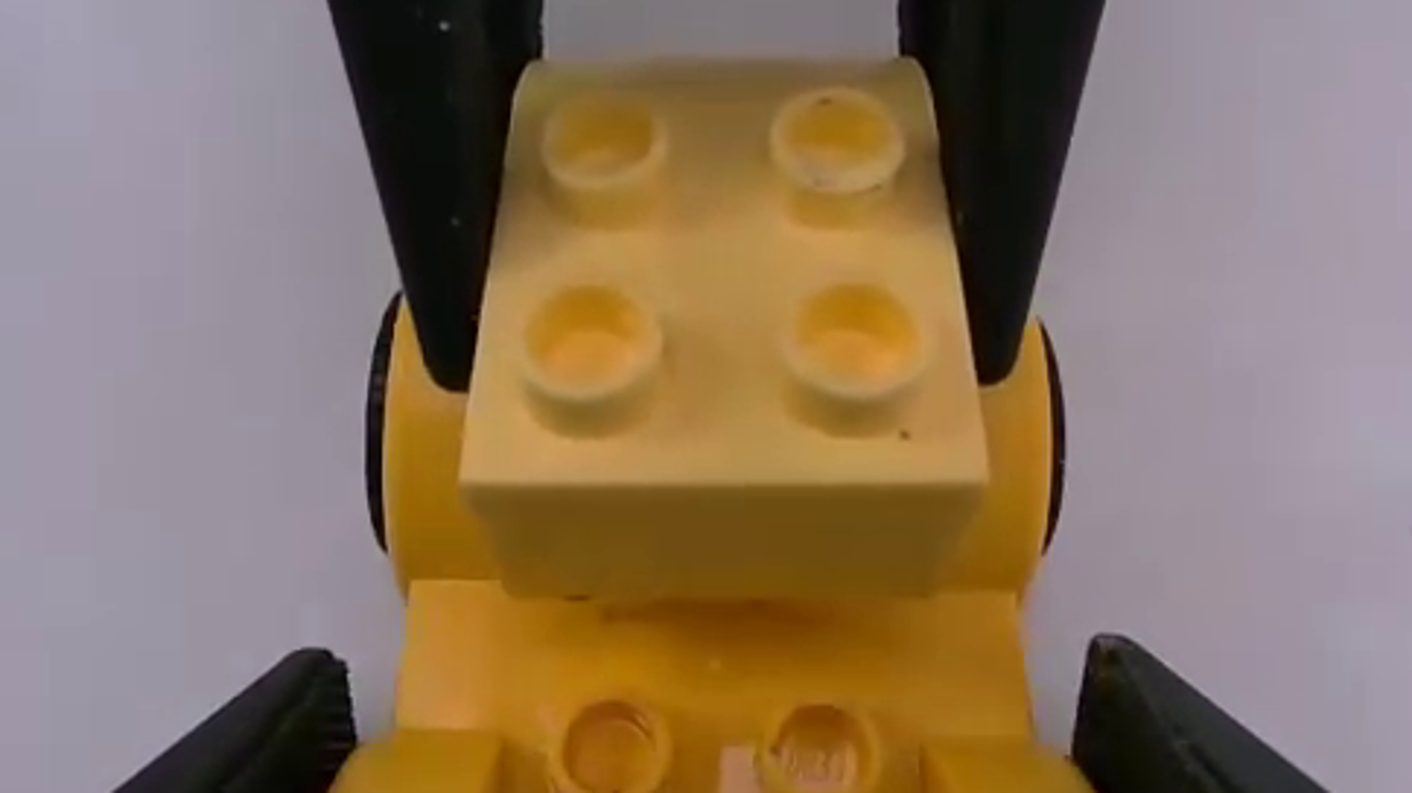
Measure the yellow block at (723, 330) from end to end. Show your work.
True size ≈ 3.8 cm
Edges: (721, 69), (726, 597)
Size in the image = √((726 - 721)² + (597 - 69)²) = 528 px
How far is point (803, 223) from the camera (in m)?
0.079
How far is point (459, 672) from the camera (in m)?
0.091
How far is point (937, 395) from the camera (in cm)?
7.1
